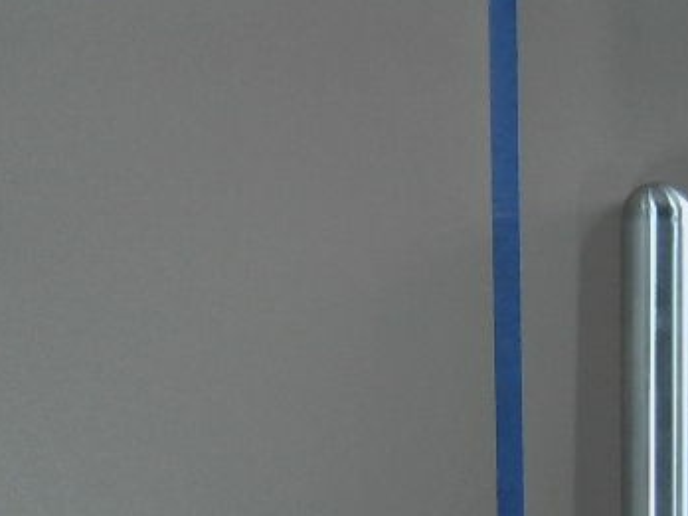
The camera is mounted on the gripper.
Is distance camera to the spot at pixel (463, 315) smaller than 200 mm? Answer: nope
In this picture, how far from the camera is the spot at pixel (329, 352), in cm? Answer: about 33.1 cm
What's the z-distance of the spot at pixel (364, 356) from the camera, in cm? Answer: about 33.1 cm
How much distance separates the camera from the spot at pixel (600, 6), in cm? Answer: about 32.2 cm
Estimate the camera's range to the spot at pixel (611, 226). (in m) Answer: about 0.328 m
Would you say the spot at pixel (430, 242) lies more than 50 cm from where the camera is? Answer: nope
